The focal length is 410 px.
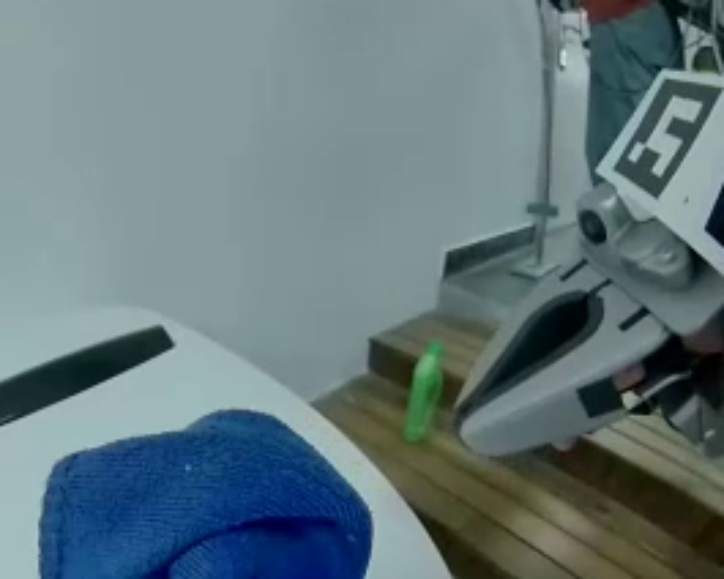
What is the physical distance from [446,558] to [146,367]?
0.681 m

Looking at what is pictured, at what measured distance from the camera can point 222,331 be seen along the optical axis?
0.784m

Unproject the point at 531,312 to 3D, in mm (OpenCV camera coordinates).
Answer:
(93, 11, 237)

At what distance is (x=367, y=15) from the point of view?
91.8 centimetres

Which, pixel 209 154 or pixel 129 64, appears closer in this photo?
pixel 129 64

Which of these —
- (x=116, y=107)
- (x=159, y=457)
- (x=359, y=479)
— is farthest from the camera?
(x=116, y=107)

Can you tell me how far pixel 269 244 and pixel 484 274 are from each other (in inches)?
37.28

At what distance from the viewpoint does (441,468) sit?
0.877 meters

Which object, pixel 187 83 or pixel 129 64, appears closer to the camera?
pixel 129 64

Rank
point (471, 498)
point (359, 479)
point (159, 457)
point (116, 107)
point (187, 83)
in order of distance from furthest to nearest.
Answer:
1. point (471, 498)
2. point (187, 83)
3. point (116, 107)
4. point (359, 479)
5. point (159, 457)

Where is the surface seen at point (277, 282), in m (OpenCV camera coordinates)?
(-0.174, -0.017, 0.871)

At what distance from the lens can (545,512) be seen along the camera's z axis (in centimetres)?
78.3

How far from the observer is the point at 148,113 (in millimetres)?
580

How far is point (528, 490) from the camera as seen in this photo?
0.837 metres

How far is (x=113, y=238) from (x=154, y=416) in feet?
1.171

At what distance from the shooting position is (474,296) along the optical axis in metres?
1.383

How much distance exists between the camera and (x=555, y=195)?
2111mm

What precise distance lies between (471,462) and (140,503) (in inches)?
36.88

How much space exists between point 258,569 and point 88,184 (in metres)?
0.618

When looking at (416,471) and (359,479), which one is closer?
(359,479)

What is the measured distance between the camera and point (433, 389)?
91.4 centimetres

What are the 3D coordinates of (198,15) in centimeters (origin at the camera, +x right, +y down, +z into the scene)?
(-23.0, -46.7, 61.2)

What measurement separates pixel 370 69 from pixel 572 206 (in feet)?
5.956
